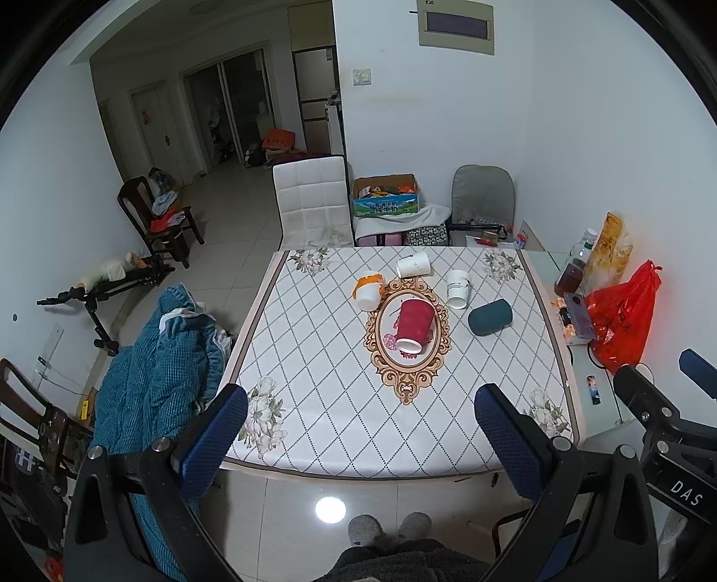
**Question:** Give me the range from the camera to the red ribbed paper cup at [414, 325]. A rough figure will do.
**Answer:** About 0.61 metres.

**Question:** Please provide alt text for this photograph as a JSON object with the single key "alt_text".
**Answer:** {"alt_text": "A wide-angle view of a room with several cups on a table covered by a white patterned tablecloth, with black gripper parts visible in the foreground."}

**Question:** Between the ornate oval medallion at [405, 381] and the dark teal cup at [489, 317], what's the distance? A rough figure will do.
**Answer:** Around 0.25 metres, point to point.

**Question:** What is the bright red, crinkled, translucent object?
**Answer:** It is a red plastic bag.

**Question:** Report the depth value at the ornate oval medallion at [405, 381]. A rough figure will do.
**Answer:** The ornate oval medallion at [405, 381] sits about 0.59 metres away.

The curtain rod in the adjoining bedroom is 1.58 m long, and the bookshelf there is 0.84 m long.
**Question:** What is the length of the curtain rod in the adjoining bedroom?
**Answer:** The curtain rod in the adjoining bedroom is 1.58 m long.

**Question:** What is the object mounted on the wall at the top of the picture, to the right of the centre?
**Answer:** It is a rectangular wall-mounted panel box with a dark window in its cover.

